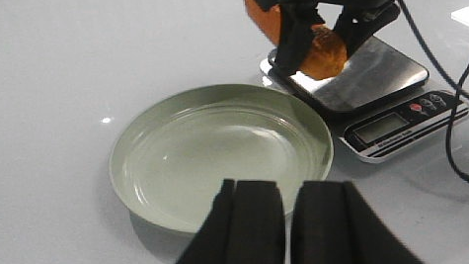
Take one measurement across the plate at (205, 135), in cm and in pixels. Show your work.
Real span ≈ 19.4 cm
Edge pixels: (111, 177), (329, 134)
Apparent span = √((329 − 111)² + (177 − 134)²) = 222 px
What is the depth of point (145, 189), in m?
0.417
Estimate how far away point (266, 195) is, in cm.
10.5
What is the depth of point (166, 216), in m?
0.395
